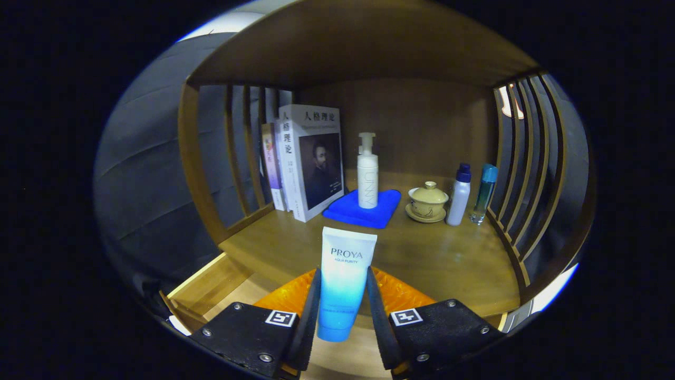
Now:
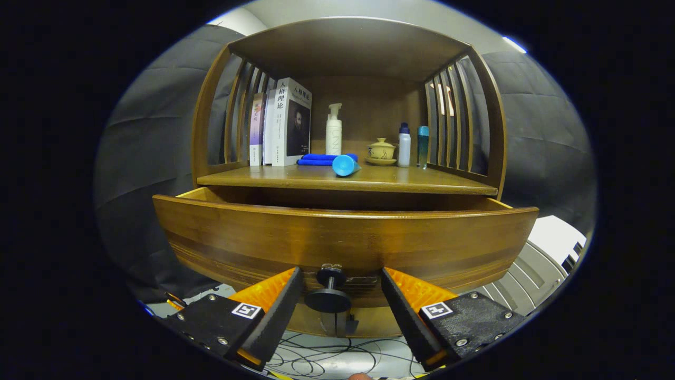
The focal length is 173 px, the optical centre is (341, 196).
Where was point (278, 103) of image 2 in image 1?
[286, 144]
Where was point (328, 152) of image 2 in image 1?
[360, 199]
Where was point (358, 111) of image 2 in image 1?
[403, 133]
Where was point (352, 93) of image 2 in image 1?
[394, 107]
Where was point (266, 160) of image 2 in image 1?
[289, 208]
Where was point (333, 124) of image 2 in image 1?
[365, 164]
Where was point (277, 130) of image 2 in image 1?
[292, 181]
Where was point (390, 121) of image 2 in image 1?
[447, 146]
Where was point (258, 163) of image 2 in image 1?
[283, 209]
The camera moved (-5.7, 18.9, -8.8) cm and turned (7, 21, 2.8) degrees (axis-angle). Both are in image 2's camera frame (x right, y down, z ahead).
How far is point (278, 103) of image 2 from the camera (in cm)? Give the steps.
Same point in image 1: (286, 144)
Lens distortion: too large to triangulate
Estimated depth ~ 33.8 cm
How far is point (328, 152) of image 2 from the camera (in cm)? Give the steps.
Same point in image 1: (360, 199)
Lens distortion: too large to triangulate
Estimated depth ~ 44.4 cm
